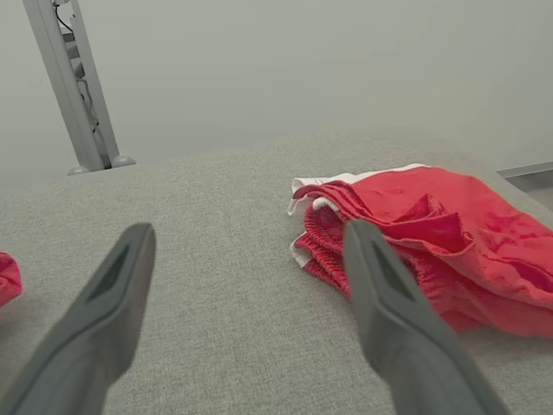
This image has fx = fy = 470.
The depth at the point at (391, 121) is 86.1 cm.
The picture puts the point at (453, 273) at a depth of 21.9 cm.
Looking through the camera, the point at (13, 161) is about 72.4 cm away.
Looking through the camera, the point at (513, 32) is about 82.2 cm away.
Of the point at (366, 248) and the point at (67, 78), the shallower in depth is the point at (366, 248).
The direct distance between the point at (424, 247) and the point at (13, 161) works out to 71.0 cm.
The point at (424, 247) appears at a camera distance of 21.8 cm.
